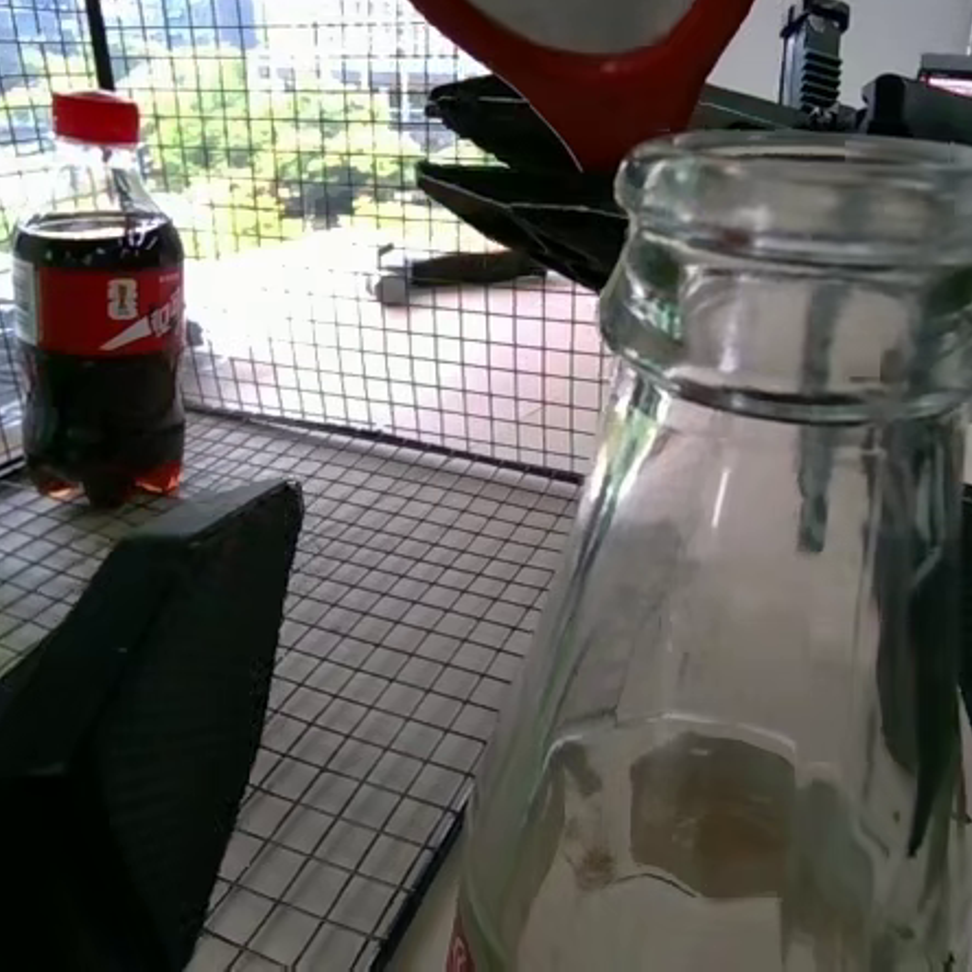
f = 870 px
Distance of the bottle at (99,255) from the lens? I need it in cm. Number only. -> 31.1
